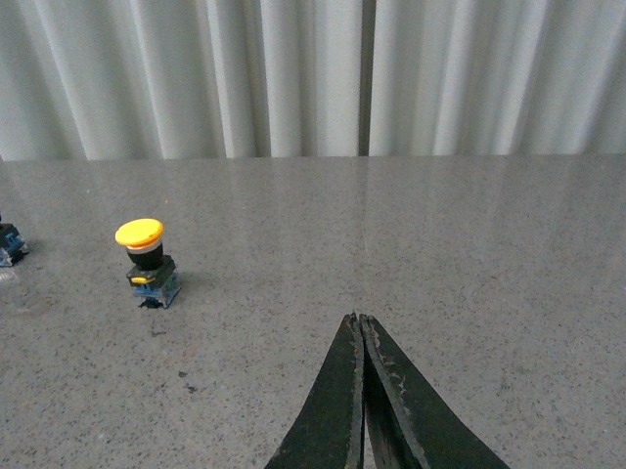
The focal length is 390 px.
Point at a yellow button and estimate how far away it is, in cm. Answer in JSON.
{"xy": [142, 232], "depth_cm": 32.6}
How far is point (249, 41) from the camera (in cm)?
63.1
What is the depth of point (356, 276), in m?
0.395
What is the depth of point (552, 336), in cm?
32.1
